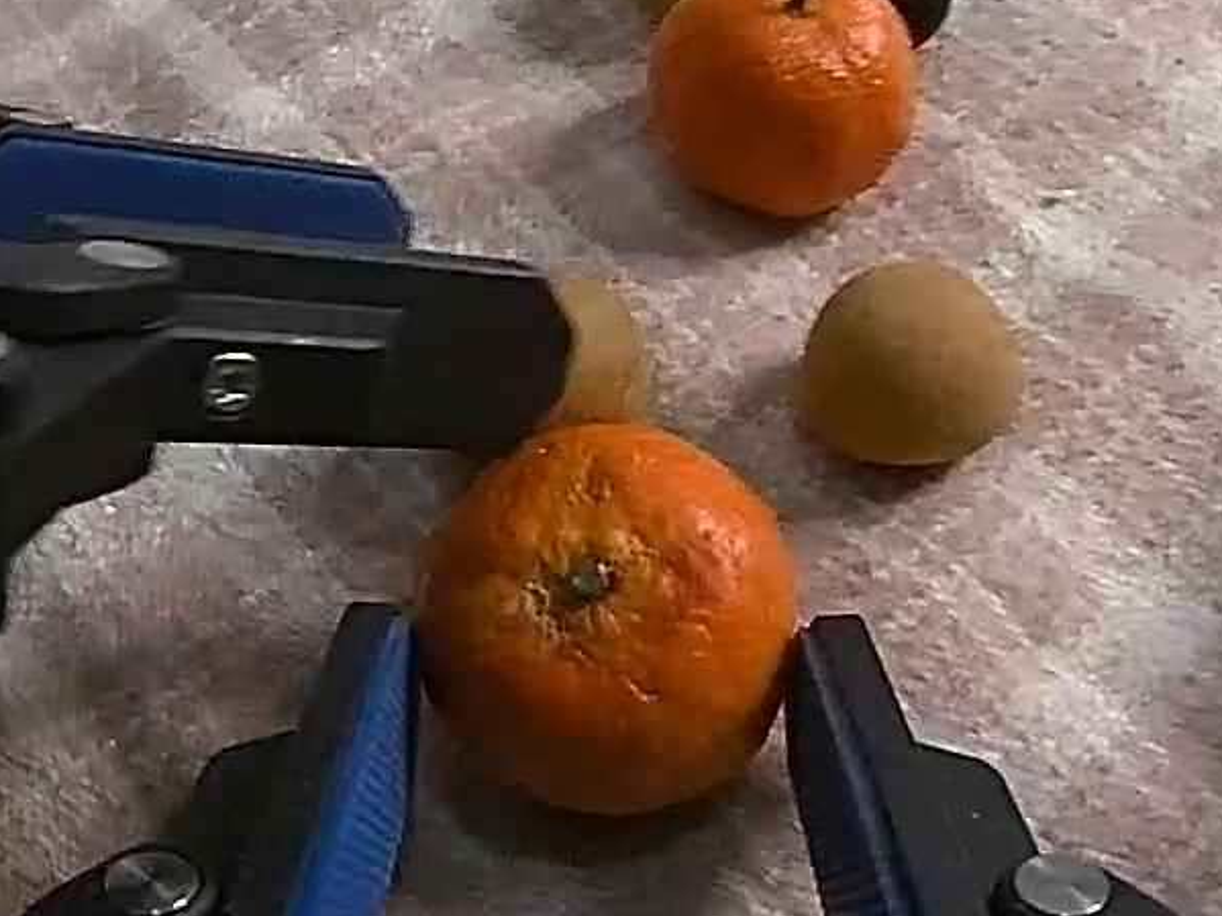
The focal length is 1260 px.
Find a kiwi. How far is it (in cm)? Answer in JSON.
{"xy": [914, 360], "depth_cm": 14.2}
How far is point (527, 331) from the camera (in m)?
0.123
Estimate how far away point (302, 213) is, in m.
0.145
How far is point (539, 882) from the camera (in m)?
0.124
